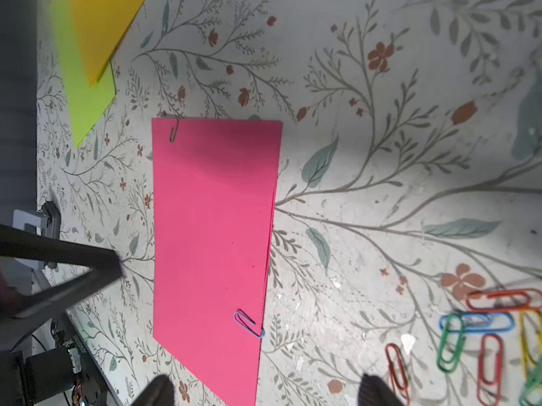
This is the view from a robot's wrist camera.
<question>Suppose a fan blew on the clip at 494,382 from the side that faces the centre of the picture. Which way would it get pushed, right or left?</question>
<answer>right</answer>
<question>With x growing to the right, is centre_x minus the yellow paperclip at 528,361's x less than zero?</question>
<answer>yes</answer>
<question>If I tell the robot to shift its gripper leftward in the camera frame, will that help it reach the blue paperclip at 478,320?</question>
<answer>no</answer>
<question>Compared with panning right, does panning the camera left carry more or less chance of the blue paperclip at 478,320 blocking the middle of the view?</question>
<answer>less</answer>
